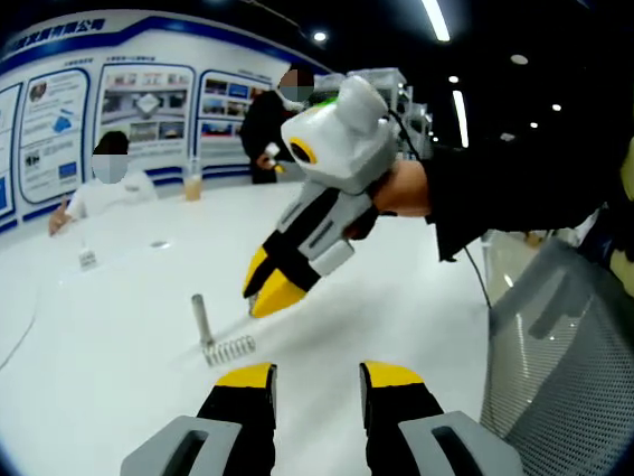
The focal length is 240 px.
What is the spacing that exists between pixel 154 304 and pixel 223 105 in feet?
8.16

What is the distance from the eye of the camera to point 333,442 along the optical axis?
126 mm

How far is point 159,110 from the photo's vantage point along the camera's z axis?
61.23 inches

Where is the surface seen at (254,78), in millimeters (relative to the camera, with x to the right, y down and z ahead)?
(-718, -1873, 2258)

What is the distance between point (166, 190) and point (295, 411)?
7.619ft

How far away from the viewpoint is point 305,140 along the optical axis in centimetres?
15.7

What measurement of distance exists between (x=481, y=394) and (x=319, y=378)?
0.560 ft

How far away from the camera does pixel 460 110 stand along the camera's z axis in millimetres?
3271

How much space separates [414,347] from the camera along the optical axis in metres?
0.23

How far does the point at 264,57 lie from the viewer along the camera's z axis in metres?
2.22

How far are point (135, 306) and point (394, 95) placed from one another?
2.65 metres

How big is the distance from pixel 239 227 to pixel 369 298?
0.39 m

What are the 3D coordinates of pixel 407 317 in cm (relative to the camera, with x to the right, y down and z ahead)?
(12.0, 10.3, 28.4)

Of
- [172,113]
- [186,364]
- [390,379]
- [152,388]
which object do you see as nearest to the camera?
[390,379]

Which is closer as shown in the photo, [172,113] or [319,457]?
[319,457]

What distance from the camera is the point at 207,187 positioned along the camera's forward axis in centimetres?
228.2

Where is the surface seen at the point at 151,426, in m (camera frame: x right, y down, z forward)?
(-0.132, 0.146, 0.107)

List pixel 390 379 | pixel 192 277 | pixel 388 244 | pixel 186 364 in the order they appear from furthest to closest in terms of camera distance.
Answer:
pixel 388 244, pixel 192 277, pixel 186 364, pixel 390 379

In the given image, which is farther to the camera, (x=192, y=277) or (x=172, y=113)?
(x=172, y=113)

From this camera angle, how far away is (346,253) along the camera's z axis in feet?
0.58

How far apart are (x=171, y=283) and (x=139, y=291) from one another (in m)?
0.06

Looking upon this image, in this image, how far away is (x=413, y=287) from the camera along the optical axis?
1.185 ft

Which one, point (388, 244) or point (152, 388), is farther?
point (388, 244)
